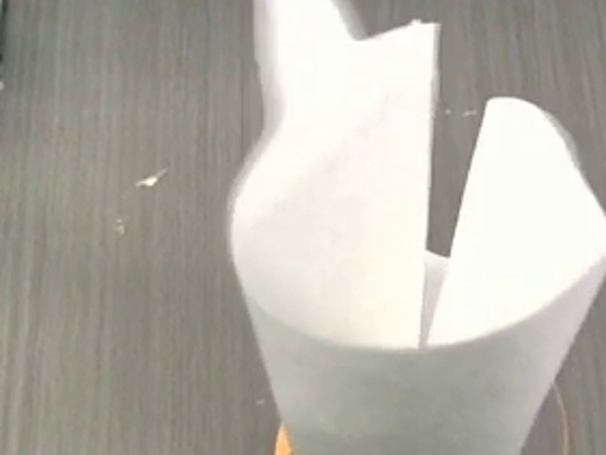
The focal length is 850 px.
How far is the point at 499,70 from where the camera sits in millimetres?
671

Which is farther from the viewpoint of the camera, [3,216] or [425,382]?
[3,216]

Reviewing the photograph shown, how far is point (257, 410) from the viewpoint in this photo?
0.541 metres

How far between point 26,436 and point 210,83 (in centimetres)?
27.0

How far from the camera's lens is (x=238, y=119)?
0.618 metres

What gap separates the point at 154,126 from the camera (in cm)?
60.7

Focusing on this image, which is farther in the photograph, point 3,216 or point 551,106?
point 551,106

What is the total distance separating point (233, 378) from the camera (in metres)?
0.547

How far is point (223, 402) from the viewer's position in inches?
21.27

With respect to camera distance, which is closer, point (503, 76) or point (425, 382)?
point (425, 382)

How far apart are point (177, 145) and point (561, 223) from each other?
1.822 ft

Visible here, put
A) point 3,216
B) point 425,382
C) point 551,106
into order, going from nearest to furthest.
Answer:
point 425,382, point 3,216, point 551,106

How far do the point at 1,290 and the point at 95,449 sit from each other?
0.116 meters

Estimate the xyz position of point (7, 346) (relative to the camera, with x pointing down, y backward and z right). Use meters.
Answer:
(0.073, -0.536, -0.177)

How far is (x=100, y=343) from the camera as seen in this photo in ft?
1.783

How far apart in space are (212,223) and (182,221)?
0.020 meters

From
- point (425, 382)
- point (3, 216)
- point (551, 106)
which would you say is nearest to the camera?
point (425, 382)

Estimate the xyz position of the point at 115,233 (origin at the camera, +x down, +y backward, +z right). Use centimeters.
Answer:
(0.5, -57.3, -12.0)

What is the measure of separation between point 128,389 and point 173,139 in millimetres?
176

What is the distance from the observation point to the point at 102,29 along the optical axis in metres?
0.630

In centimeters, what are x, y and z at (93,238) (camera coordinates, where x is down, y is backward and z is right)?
(0.8, -57.0, -13.3)

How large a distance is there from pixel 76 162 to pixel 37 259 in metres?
0.072

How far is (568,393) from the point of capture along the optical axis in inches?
22.67
